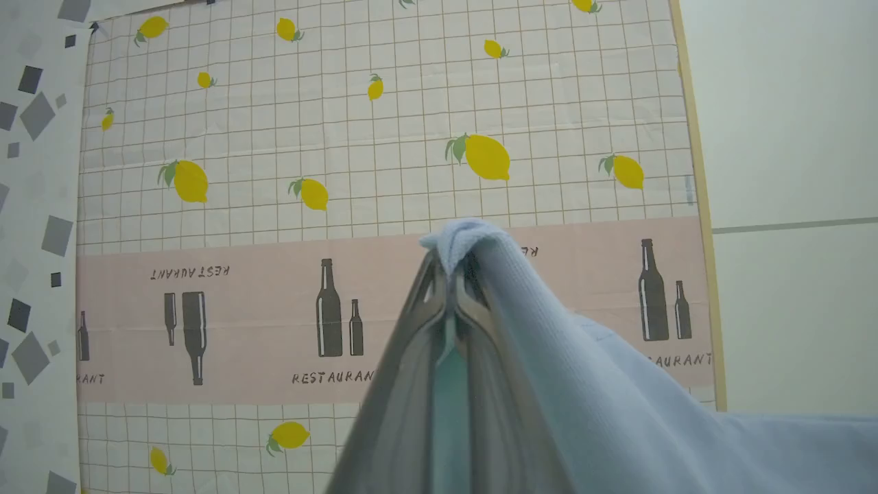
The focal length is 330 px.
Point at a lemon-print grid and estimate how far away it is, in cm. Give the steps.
Location: (580, 100)
Edge pixels: (83, 132), (681, 93)
Span in the image = √((681 - 83)² + (132 - 93)²) = 599 px
Actual span ≈ 123.2 cm
Depth = focal length · actual span / span in the image = 330 · 123.2 / 599 = 67.9 cm
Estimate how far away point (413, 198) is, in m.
0.633
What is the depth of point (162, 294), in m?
0.642
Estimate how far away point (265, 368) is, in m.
0.622
